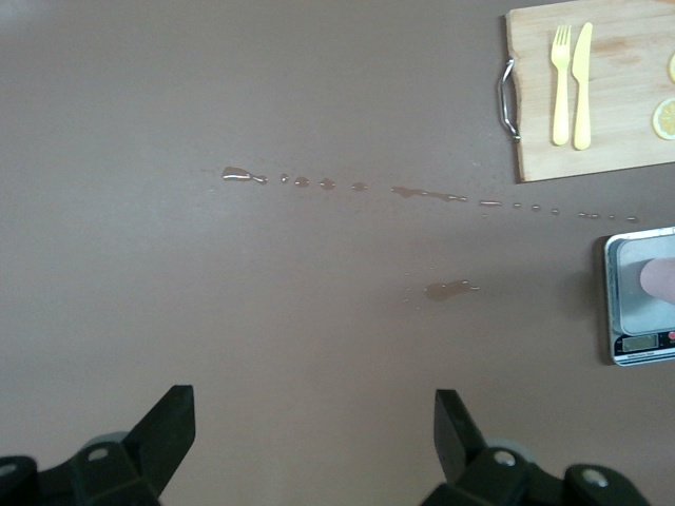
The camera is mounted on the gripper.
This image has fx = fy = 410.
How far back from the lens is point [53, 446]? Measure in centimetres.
about 61.8 centimetres
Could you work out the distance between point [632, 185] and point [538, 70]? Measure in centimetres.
about 22.5 centimetres
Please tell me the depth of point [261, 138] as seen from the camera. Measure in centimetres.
about 57.9 centimetres
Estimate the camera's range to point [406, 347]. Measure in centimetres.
about 62.4 centimetres
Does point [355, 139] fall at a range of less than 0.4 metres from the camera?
no
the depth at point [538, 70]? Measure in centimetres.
about 57.0 centimetres
